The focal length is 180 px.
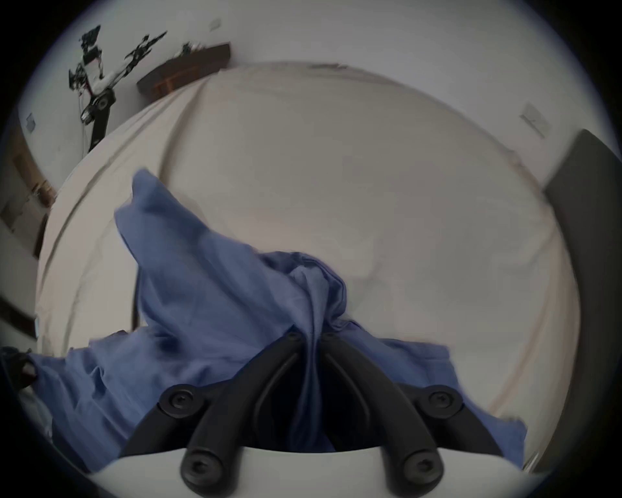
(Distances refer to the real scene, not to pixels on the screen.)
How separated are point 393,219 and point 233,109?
38.6 cm

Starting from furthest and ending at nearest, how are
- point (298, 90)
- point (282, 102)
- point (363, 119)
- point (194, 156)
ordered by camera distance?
point (298, 90) > point (282, 102) > point (363, 119) > point (194, 156)

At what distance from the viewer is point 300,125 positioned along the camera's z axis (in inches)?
9.54

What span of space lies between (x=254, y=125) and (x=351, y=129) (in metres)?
0.155

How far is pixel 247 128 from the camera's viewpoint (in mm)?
241

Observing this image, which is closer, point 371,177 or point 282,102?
point 371,177

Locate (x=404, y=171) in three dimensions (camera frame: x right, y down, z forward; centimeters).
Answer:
(11.5, -9.6, 19.5)

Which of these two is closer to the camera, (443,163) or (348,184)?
(348,184)

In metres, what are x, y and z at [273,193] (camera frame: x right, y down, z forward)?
(-0.036, -0.054, 0.168)

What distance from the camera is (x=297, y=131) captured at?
0.760ft

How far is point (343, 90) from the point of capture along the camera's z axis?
1.251ft

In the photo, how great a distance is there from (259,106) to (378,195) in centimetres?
32.5

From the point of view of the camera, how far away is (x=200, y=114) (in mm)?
300

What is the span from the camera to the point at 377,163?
0.198 m

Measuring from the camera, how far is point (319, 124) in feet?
0.803

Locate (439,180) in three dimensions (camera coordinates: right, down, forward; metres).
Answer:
(0.169, -0.091, 0.194)

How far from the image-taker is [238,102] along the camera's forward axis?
1.053 feet

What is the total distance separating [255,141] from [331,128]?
0.116 m

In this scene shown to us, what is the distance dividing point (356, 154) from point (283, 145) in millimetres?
93

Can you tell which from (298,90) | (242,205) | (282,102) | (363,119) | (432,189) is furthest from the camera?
(298,90)

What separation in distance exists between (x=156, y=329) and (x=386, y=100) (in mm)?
654

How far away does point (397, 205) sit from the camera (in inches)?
6.52

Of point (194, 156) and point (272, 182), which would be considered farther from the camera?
point (194, 156)
